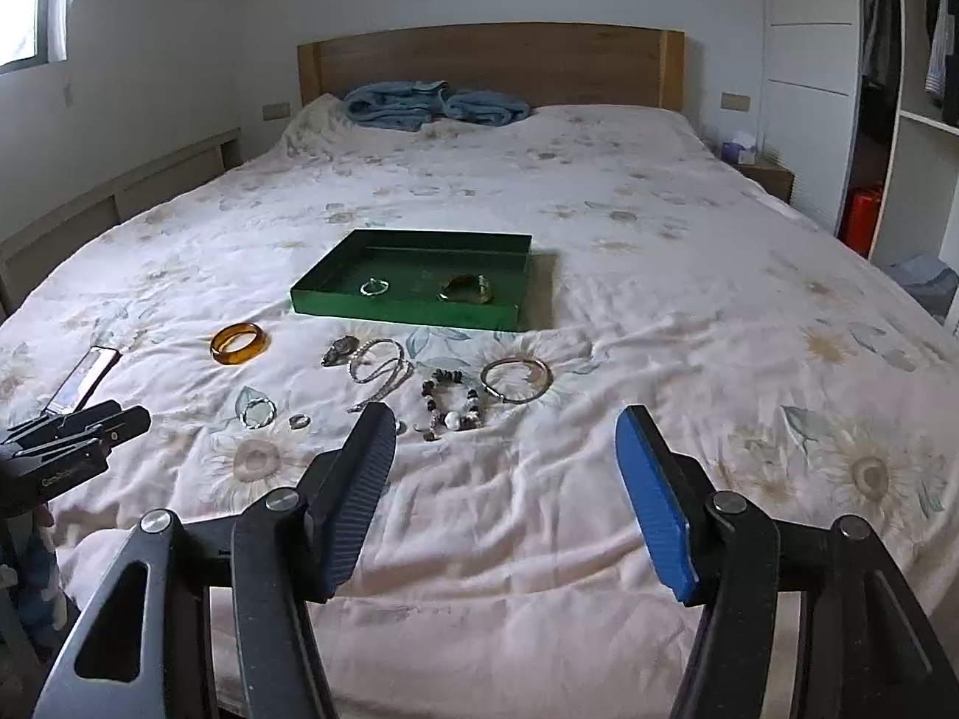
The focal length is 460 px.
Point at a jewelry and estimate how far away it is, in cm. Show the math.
Location: (525, 360)
Edges: (480, 380), (553, 380)
Span in the image = 553 − 480 = 73 px
Physical span ≈ 7.3 cm
Distance = focal length × physical span ÷ span in the image = 460 × 7.3 ÷ 73 = 46.0 cm
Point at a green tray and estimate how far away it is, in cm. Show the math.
Location: (415, 264)
Edges: (312, 268), (527, 283)
Span in the image = √((527 − 312)² + (283 − 268)²) = 216 px
Physical span ≈ 31.2 cm
Distance = focal length × physical span ÷ span in the image = 460 × 31.2 ÷ 216 = 66.4 cm
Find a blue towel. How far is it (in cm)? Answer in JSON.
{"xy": [485, 108], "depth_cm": 170.6}
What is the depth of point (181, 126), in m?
1.621
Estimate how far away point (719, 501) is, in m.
0.075
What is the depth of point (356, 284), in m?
0.632
